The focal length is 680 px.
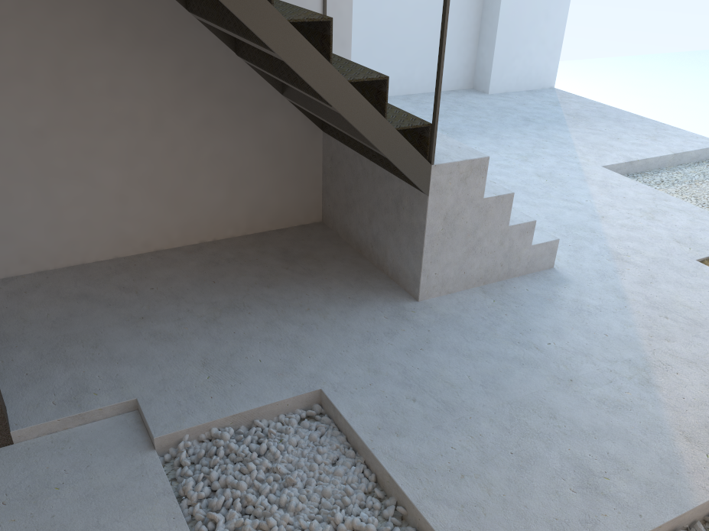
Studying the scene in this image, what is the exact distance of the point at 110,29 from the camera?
3.38 metres

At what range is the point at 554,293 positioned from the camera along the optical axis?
3642mm

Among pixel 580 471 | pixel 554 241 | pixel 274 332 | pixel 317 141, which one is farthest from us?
pixel 317 141

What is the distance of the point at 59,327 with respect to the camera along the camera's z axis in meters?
3.19

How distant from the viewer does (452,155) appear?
3.32 m

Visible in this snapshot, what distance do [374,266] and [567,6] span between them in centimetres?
528

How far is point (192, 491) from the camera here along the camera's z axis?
2.34 metres

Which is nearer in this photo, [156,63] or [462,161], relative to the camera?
[462,161]

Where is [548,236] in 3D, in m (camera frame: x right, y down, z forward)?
(1.11, -0.16, 3.86)

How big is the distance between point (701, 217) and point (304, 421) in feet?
11.2

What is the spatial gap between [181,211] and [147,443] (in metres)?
1.68

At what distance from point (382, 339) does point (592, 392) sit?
968 millimetres

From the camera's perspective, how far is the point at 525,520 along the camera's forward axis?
221 centimetres

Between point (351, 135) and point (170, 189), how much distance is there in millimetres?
1169

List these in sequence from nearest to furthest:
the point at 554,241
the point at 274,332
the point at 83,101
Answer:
the point at 274,332, the point at 83,101, the point at 554,241

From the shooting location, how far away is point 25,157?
3.42 meters

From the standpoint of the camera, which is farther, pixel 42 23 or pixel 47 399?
pixel 42 23

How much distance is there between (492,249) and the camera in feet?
11.9

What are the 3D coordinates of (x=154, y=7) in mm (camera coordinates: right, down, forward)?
(-970, -1245, 3431)

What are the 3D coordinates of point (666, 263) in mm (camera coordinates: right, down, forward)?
(1859, -9, 4017)

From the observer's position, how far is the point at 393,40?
7.20 metres

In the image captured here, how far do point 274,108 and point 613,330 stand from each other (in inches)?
86.7
